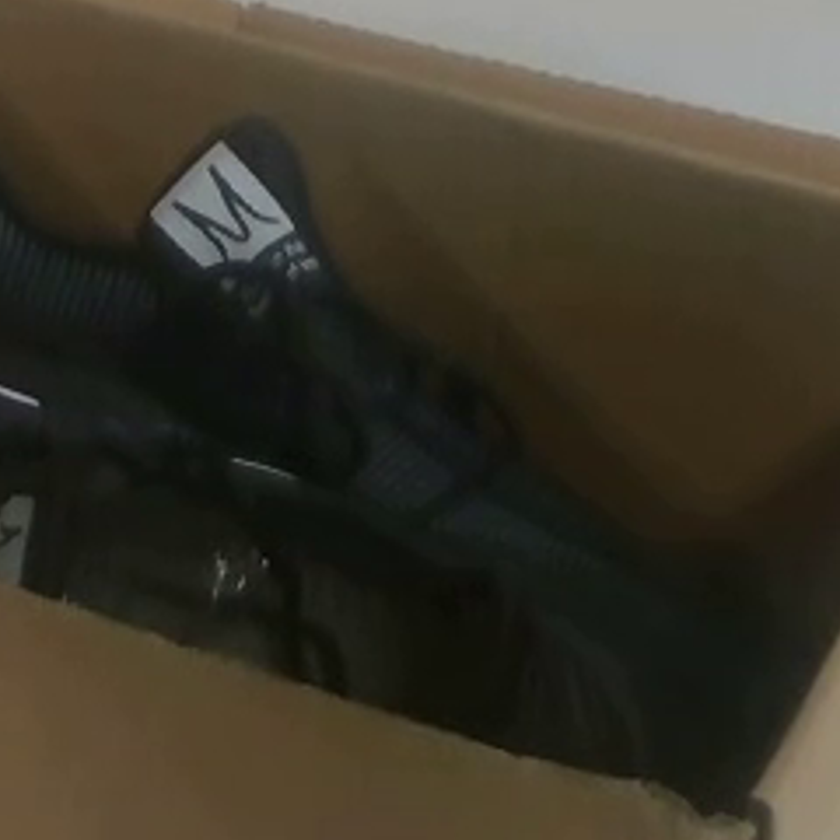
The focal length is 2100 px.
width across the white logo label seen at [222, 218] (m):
0.025
